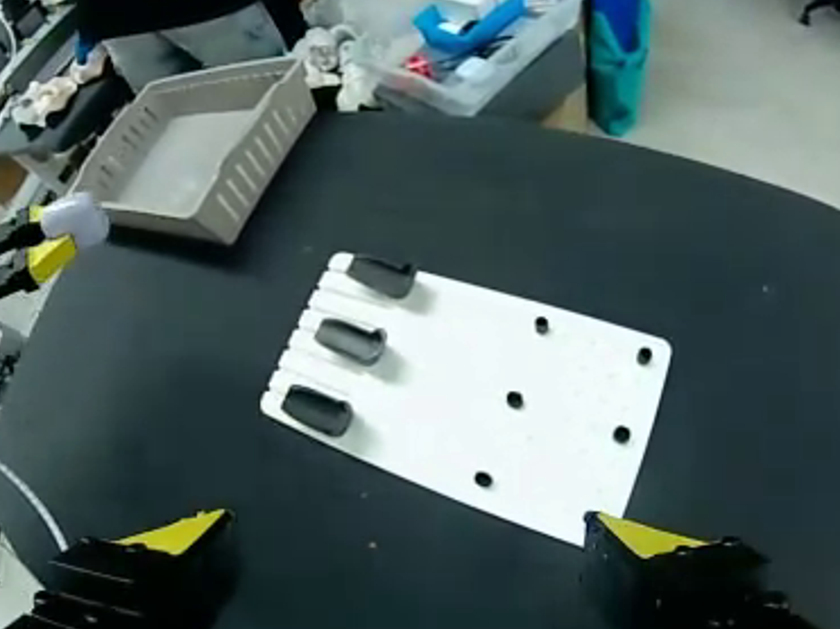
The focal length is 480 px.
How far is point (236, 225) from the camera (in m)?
0.491
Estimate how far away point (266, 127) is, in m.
0.475
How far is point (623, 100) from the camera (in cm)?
114.2
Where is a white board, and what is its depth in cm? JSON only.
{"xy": [560, 433], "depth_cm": 31.8}
